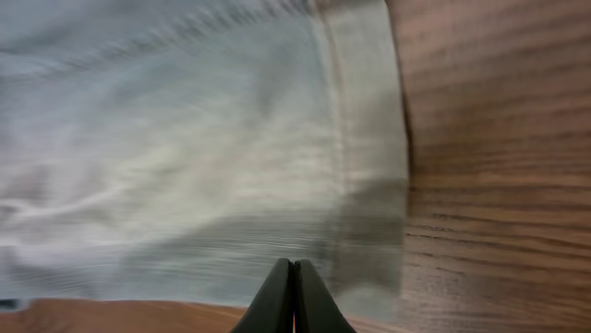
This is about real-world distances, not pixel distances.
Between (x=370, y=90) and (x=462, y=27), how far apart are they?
0.048 meters

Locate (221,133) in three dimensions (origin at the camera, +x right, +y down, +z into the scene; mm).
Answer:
(-47, -21, 197)

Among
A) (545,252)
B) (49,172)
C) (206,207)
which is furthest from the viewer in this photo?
(49,172)

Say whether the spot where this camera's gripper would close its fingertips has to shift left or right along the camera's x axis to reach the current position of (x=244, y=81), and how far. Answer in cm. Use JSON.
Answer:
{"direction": "left", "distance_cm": 2.9}

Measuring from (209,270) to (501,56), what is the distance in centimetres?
22.3

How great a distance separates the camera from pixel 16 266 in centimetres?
33.3

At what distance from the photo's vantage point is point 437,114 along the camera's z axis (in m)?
0.146

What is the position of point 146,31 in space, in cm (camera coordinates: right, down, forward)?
(-10.1, -9.2, 20.4)

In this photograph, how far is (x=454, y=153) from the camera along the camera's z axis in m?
0.146

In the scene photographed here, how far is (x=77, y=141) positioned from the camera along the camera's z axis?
0.836 feet

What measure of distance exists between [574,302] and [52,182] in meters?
0.385

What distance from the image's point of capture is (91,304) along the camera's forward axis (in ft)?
0.980

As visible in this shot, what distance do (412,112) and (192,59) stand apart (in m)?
0.140

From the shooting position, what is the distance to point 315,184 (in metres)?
0.180

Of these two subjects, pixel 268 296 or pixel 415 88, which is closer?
pixel 268 296

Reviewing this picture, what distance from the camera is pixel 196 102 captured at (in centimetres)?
20.1

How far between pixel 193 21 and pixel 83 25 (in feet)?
0.338

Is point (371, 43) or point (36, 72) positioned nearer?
point (371, 43)

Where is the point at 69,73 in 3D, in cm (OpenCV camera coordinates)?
(-18.2, -7.5, 24.2)

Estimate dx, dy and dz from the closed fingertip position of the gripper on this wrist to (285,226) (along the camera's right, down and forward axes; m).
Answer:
(-0.004, 0.004, 0.098)

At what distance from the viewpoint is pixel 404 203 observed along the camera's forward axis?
0.160m

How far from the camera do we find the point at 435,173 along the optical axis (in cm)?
15.1

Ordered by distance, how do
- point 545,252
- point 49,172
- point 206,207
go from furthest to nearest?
point 49,172 → point 206,207 → point 545,252

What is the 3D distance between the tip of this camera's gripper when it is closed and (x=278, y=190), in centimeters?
9.8

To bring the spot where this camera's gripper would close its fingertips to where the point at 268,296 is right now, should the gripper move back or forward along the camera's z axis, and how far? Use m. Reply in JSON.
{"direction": "back", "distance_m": 0.028}

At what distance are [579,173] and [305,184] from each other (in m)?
0.128

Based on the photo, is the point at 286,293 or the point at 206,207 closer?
the point at 286,293
